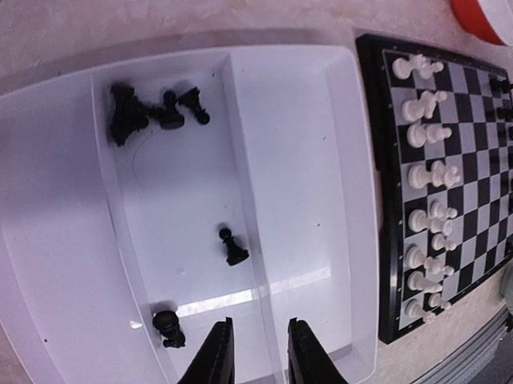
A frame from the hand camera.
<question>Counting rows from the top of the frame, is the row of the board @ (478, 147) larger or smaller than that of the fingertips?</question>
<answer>Smaller.</answer>
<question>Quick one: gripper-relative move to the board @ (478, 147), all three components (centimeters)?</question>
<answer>Right by 24.1cm, up by 2.5cm and forward by 17.5cm.</answer>
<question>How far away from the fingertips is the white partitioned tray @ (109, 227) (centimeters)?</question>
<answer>Roughly 12.5cm.</answer>
